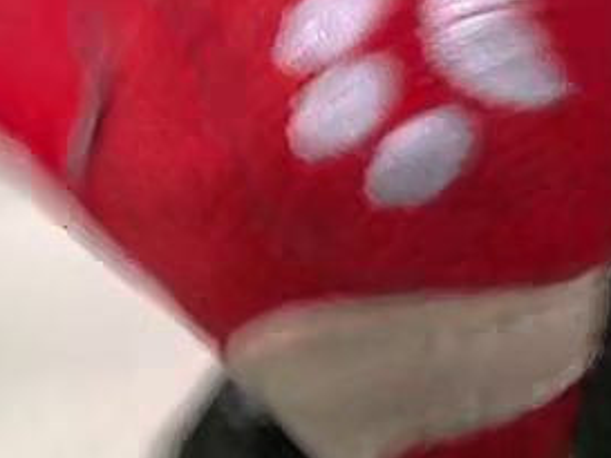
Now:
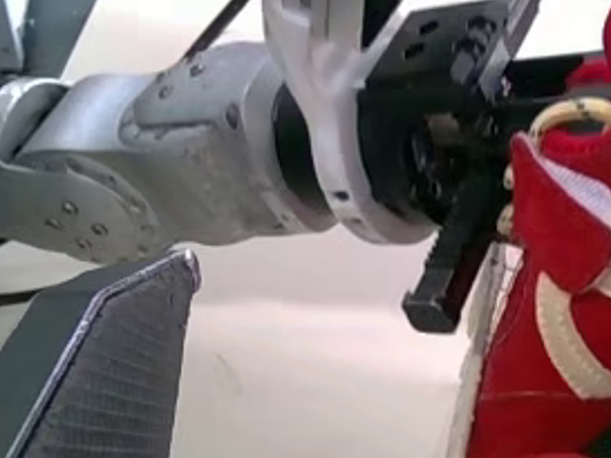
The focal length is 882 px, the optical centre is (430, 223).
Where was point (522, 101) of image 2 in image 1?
out of view
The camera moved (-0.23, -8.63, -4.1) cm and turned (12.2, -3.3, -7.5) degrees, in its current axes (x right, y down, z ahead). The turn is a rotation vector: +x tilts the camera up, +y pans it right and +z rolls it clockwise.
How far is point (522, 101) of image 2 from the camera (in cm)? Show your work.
Same point in image 1: out of view, so can't triangulate
Depth ≈ 22.1 cm
